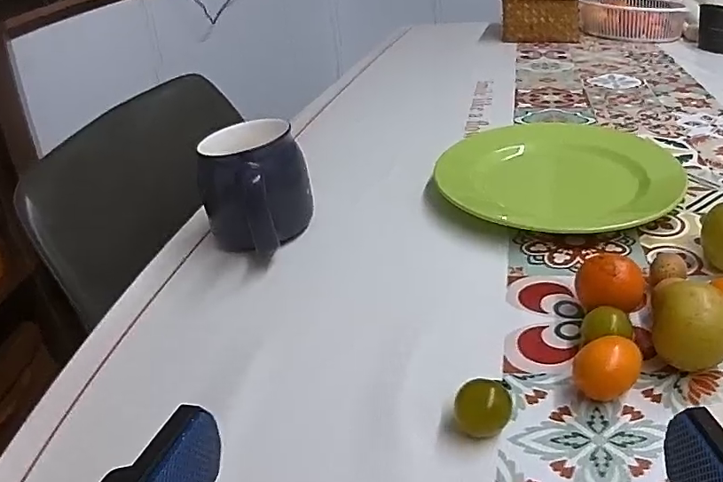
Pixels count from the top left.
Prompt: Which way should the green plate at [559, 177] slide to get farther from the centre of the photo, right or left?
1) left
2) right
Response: 2)

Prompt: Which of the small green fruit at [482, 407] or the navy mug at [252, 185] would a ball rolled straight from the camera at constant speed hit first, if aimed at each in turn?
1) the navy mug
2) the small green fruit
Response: 2)

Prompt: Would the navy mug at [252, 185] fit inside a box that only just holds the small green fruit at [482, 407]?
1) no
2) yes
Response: 1)

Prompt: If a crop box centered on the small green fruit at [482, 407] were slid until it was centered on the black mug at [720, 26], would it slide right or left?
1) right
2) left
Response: 1)

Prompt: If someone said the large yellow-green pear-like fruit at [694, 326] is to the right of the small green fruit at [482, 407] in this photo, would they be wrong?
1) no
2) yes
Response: 1)

